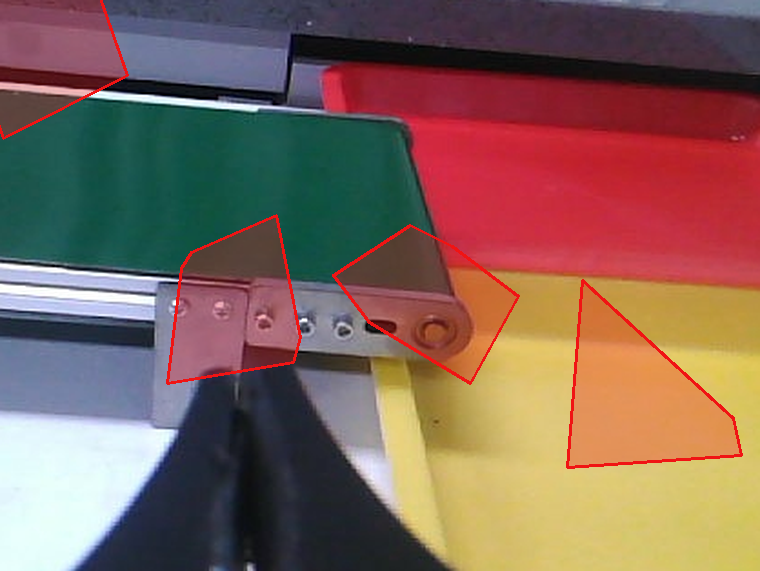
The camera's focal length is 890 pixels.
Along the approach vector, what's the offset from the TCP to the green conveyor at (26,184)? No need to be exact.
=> 25 cm.
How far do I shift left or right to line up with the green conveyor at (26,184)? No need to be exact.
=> 9 cm to the left.
